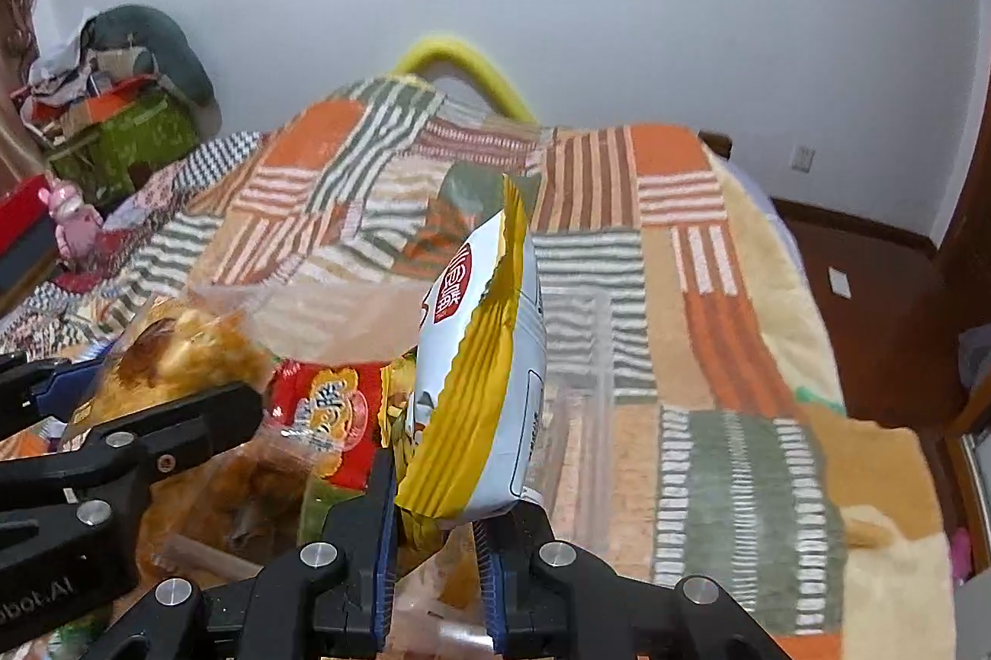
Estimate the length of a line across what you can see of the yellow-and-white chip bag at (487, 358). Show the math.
Actual span ~ 2.5 cm
Endpoints: (416, 347), (545, 367)
Span in pixels = sqrt((545 - 416)**2 + (367 - 347)**2) = 131 px
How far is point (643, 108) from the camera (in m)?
1.242
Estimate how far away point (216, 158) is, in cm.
93.5
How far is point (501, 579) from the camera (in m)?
0.075
